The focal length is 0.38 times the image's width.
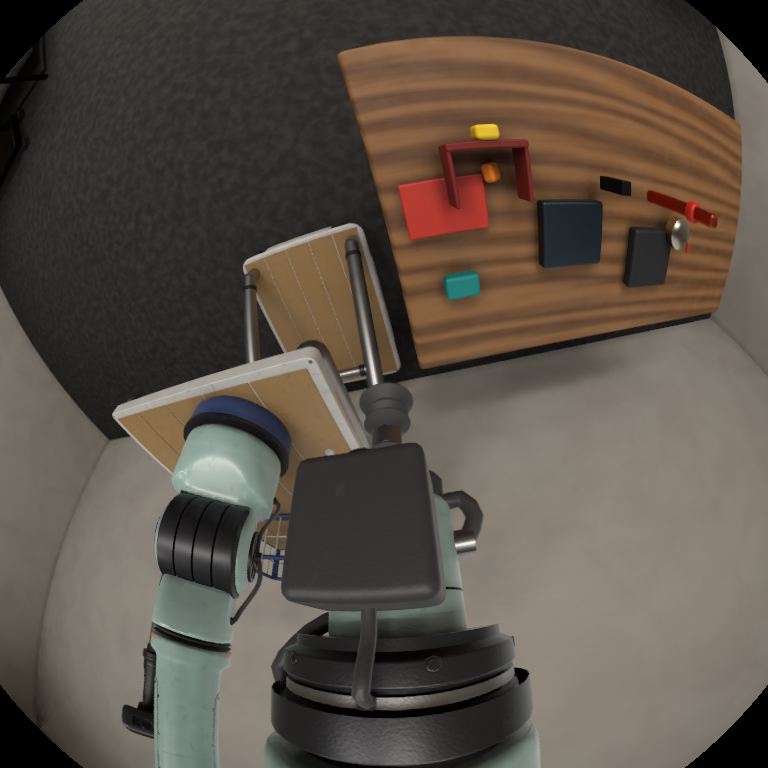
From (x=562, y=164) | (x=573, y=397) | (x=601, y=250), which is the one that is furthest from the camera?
(x=573, y=397)

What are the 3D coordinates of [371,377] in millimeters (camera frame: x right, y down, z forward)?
(-37, -19, 869)

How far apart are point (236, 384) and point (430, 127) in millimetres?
453

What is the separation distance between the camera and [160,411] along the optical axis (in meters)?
0.39

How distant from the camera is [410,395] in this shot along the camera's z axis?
0.13 meters

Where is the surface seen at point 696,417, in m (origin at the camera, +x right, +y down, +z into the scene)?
(1.619, 0.174, 0.894)

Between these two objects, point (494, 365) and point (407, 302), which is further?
point (494, 365)

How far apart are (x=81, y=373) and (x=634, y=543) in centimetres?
354.7

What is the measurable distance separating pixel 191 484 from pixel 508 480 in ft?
3.60

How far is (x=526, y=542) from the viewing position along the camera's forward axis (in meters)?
0.86

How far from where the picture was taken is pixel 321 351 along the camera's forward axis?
38.1 cm

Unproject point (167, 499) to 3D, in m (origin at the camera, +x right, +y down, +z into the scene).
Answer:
(-1.337, 0.713, 1.374)

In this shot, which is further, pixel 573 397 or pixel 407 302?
pixel 573 397

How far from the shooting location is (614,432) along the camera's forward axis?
104.6 centimetres

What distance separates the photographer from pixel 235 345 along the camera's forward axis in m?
1.45

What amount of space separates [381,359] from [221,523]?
1150 millimetres

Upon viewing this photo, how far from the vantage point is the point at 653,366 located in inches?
47.77

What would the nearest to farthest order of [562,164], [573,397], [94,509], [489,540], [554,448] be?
[562,164] → [489,540] → [554,448] → [573,397] → [94,509]

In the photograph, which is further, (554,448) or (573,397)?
(573,397)

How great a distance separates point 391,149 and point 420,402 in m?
1.27

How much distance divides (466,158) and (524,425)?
1164 mm

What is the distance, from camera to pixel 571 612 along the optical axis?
0.62 m

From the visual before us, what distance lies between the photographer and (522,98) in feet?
0.83
